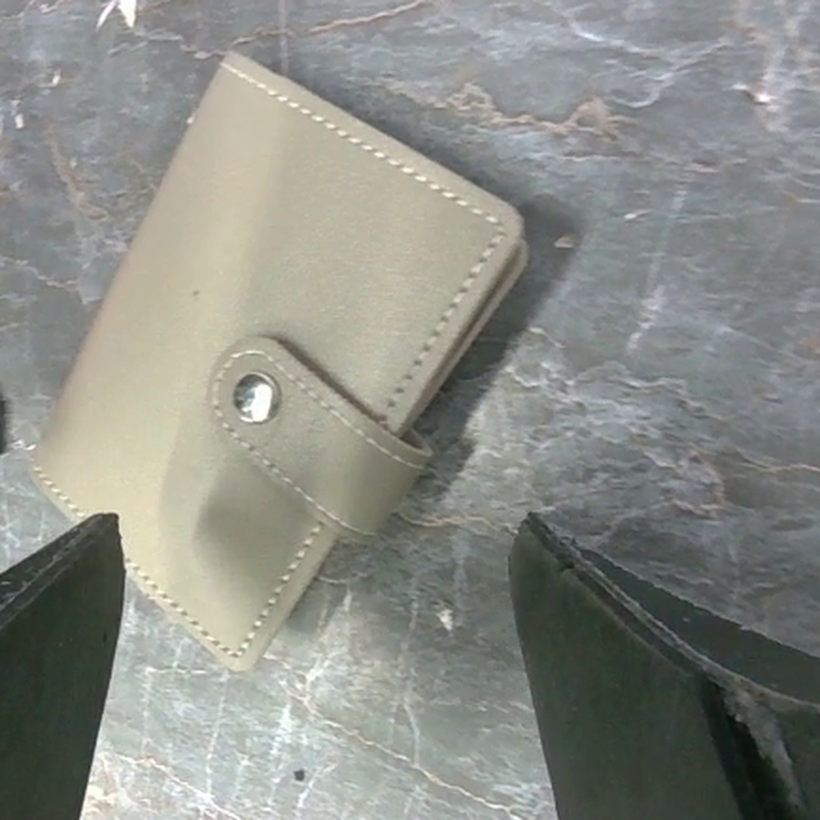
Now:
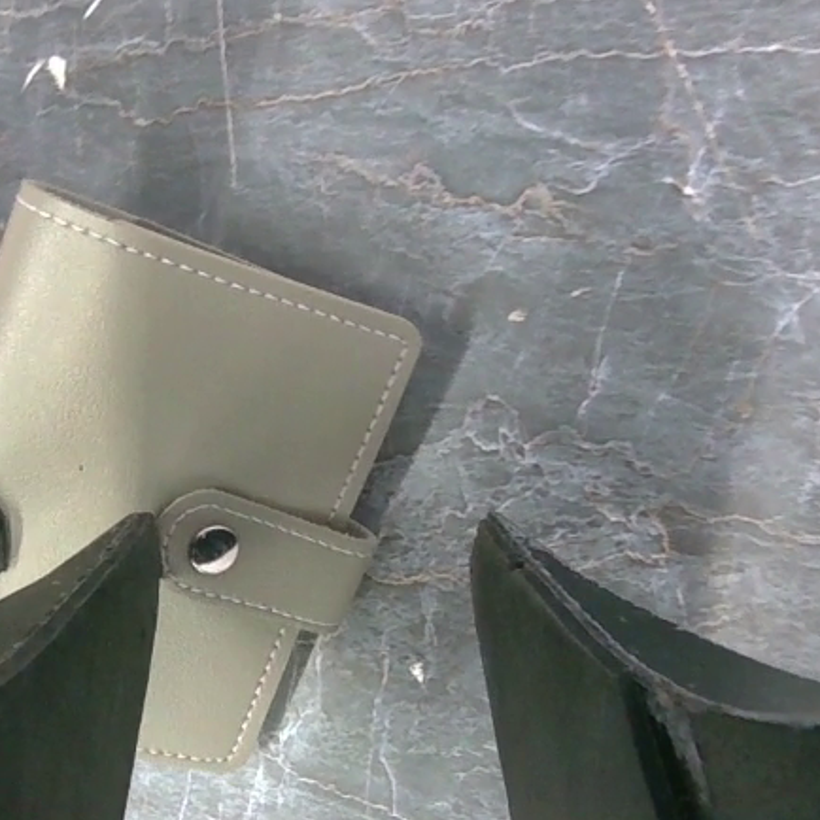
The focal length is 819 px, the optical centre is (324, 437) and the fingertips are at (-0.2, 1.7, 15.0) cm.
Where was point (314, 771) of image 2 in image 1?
[339, 715]
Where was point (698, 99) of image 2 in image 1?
out of view
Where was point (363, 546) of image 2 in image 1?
[411, 456]
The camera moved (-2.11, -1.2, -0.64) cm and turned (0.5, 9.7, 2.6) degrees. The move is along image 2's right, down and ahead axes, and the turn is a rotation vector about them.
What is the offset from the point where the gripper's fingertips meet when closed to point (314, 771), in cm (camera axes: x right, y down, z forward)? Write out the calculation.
In image 1: (339, 715)
Lens distortion: small
With the camera's turn undone = (339, 715) rotated by (-0.5, -9.7, -2.6) degrees = (212, 728)
Parallax in x = 212 − 314 = -102 px
Pixels from centre = 212 − 324 = -112 px
Depth = (focal length × move right − pixels from centre × move ahead) / parallax = (819 × (-2.11) − (-112) × (-0.64)) / (-102) = (-1728.09 − 71.68) / (-102) = -1799.77 / (-102) = 17.6 cm
Right of the camera = (x − centre x) × depth / focal length = (314 − 324) × 17.6 / 819 = -0.2 cm
Down from the camera = (y − centre y) × depth / focal length = (771 − 437) × 17.6 / 819 = 7.2 cm
From the fingertips = (right, down, depth) − fingertips = (-0.2, 7.2, 17.6) − (-0.2, 1.7, 15.0) = (0.0, 5.5, 2.6) cm
Between the fingers? no
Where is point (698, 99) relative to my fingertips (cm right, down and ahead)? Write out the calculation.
In image 1: out of view, so can't triangulate
Depth by eye ≈ 14.9 cm
Right of the camera = (x − centre x) × depth / focal length = (698 − 324) × 14.9 / 819 = 6.8 cm
Down from the camera = (y − centre y) × depth / focal length = (99 − 437) × 14.9 / 819 = -6.1 cm
From the fingertips = (right, down, depth) − fingertips = (6.8, -6.1, 14.9) − (-0.2, 1.7, 15.0) = (7.0, -7.8, -0.1) cm
Between the fingers? no
